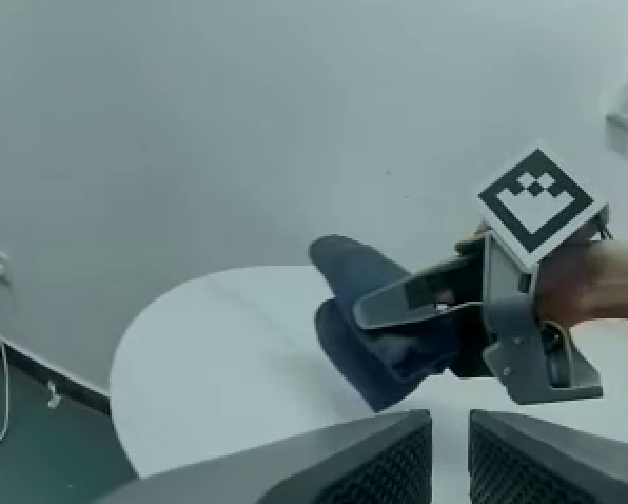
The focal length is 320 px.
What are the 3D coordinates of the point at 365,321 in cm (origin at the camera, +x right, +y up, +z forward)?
(3.7, -5.3, 23.7)

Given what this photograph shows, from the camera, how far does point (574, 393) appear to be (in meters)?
0.134

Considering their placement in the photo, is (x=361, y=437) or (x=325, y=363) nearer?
(x=361, y=437)

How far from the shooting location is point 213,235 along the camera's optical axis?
81.0 cm

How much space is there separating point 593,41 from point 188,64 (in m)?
0.977

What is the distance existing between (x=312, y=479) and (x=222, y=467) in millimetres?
25

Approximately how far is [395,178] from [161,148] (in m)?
0.565

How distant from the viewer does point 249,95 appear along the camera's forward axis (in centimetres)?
71.3

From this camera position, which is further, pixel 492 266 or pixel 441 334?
pixel 441 334

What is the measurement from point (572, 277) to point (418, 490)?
0.149m

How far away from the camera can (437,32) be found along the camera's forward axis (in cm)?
58.5

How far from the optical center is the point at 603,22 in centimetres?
46.1

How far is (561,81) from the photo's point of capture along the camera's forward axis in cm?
53.4

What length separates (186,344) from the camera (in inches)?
14.92

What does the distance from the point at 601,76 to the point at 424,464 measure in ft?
3.004

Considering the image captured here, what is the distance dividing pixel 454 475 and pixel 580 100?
82.4cm

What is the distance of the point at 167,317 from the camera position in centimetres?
42.2

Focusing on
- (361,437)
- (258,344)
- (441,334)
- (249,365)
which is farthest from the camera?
(258,344)

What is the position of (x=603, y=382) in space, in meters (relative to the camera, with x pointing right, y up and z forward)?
(0.471, -0.237, 0.363)

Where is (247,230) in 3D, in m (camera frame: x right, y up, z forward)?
(-0.156, 0.049, 0.788)

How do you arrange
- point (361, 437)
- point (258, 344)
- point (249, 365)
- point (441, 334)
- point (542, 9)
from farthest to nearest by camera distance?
point (542, 9)
point (258, 344)
point (249, 365)
point (441, 334)
point (361, 437)

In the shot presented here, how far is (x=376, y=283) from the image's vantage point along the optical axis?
0.256 meters

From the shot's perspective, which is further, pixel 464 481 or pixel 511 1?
pixel 511 1
